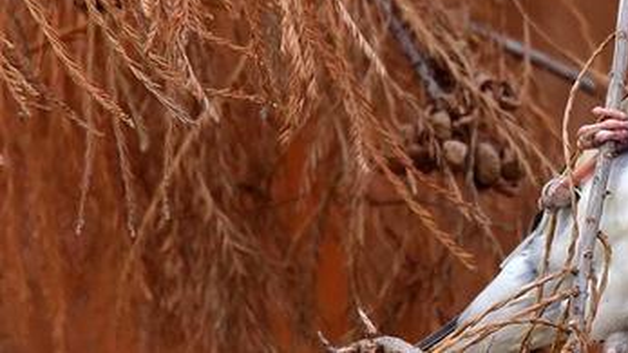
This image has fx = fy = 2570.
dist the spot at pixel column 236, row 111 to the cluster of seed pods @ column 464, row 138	0.09 m
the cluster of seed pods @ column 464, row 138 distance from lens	0.90 m
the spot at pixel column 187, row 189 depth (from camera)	0.93 m
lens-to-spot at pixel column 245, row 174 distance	0.94 m
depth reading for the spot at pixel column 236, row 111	0.93 m
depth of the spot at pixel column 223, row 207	0.93 m
